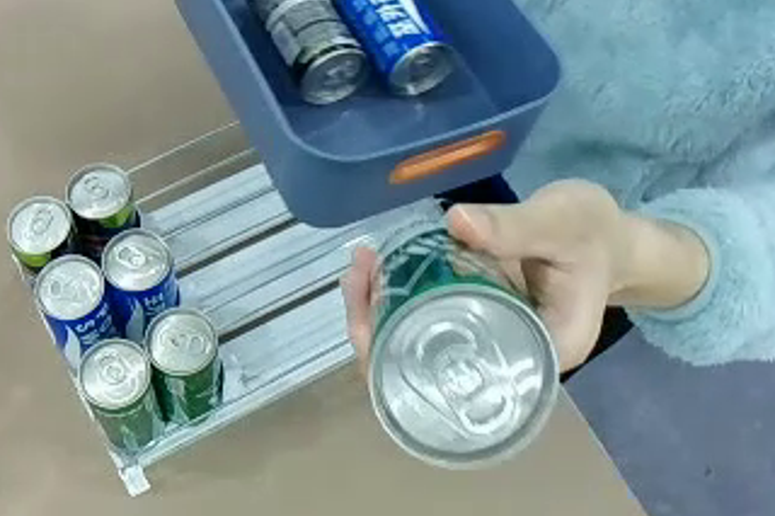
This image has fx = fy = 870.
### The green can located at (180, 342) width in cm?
4.6

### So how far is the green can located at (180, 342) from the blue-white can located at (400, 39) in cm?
26.1

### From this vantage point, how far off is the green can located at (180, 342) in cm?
60.7

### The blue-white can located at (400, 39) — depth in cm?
57.0

